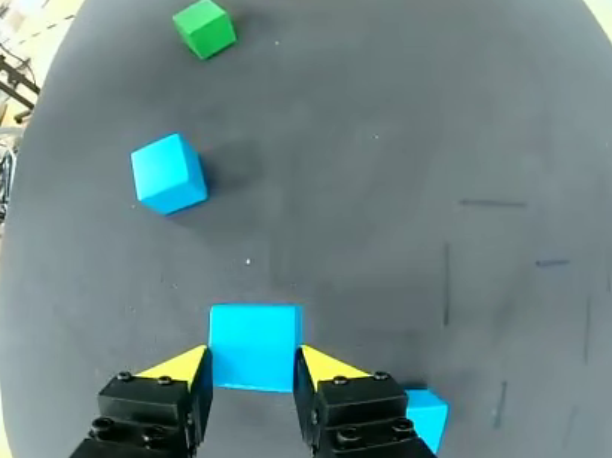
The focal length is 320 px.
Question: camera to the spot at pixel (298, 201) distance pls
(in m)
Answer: 0.169 meters.

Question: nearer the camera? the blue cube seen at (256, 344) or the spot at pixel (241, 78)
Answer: The blue cube seen at (256, 344).

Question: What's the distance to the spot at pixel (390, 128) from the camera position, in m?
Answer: 0.176 meters.

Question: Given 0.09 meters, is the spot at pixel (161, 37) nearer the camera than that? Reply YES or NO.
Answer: NO.

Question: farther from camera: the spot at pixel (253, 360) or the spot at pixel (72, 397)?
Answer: The spot at pixel (72, 397).

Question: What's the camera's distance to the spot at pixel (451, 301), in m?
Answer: 0.156 meters.

